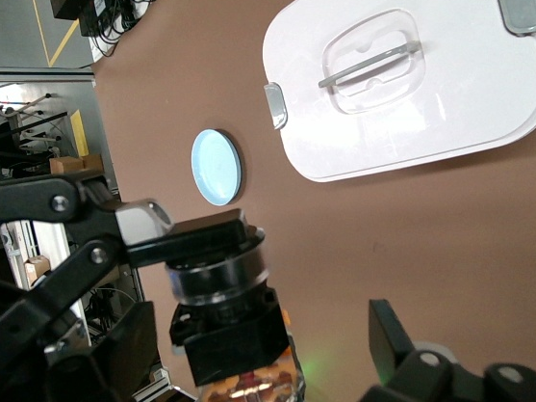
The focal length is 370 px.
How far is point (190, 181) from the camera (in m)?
1.020
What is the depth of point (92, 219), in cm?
10.8
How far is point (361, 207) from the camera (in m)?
0.645
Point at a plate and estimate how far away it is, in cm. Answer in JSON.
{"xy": [216, 165], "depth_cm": 89.5}
